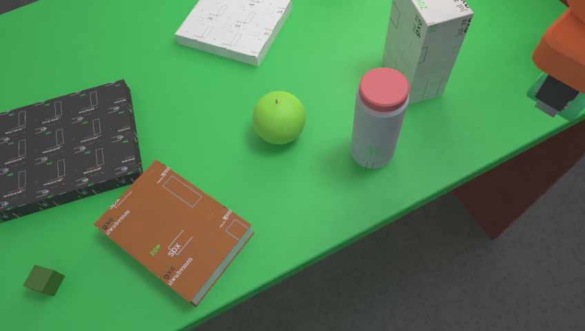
the book at column 176, row 231 distance from lens (cm): 56.7
the jar at column 379, row 116 camera distance (cm): 51.0
the cube at column 44, row 280 z-depth (cm): 55.0
z offset pixel column 208, row 80 from pixel column 435, row 156 (cm): 9.7
more remote of the box at column 425, row 43 and pixel column 104, row 96: pixel column 104, row 96
